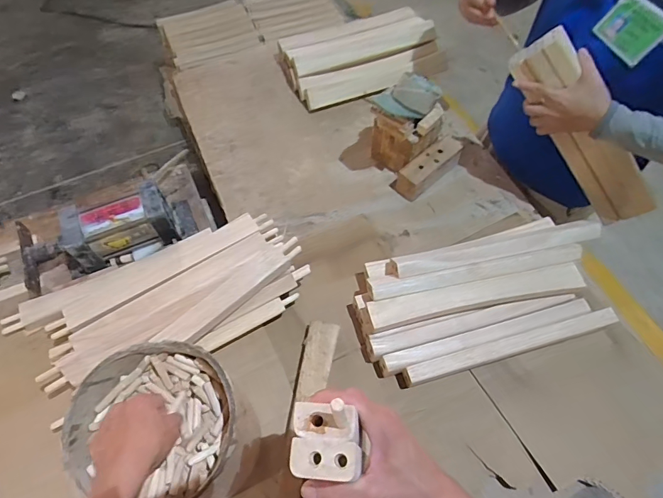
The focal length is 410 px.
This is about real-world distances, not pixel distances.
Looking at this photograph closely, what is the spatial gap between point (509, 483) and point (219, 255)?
594mm

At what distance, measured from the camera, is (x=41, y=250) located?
73.9 cm

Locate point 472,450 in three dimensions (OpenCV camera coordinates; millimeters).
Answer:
(221, 317, 628)

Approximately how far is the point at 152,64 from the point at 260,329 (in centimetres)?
187.9

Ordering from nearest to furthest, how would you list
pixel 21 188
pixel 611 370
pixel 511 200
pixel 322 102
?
1. pixel 611 370
2. pixel 511 200
3. pixel 322 102
4. pixel 21 188

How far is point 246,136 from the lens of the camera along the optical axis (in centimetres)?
95.1

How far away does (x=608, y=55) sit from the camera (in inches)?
26.03

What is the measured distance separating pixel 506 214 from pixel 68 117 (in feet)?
6.944

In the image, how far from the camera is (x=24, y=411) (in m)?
0.638

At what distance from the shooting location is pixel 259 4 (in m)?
1.756

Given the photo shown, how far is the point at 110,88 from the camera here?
2099 mm

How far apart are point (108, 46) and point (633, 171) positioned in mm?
2497

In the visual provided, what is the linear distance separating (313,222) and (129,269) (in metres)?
0.360

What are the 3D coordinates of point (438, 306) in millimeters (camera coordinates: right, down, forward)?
(183, 100, 701)

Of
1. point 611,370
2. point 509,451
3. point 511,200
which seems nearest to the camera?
point 509,451

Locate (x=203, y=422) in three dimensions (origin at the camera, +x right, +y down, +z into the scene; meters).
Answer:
(-0.173, 0.235, 0.531)

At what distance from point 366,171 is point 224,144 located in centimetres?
33.6

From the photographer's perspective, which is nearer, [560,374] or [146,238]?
[560,374]

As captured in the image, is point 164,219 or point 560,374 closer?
point 560,374

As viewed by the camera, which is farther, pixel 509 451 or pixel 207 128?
pixel 207 128

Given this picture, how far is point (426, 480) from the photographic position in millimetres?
338

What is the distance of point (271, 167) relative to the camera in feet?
2.971

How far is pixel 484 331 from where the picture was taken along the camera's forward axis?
2.227 ft
